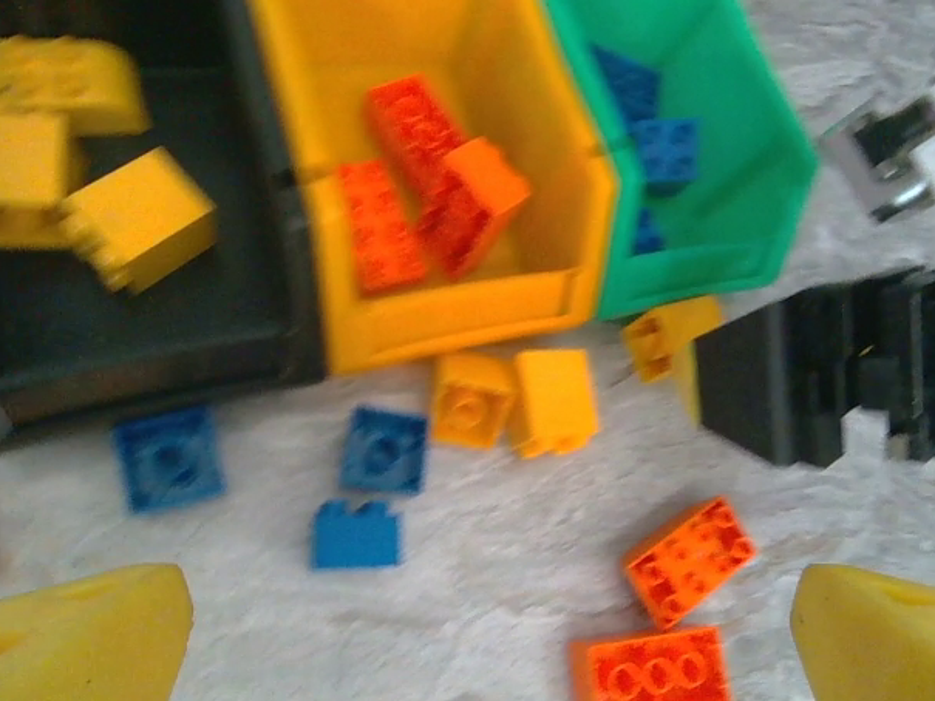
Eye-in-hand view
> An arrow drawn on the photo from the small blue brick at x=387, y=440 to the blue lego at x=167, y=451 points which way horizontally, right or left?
left
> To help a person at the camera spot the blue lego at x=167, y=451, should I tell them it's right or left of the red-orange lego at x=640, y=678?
left
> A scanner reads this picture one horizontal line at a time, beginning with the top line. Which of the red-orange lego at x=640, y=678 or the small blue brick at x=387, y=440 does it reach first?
the small blue brick
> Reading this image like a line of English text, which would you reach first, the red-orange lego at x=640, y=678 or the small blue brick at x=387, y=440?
the small blue brick
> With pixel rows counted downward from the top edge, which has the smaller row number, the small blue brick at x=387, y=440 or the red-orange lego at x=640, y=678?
the small blue brick
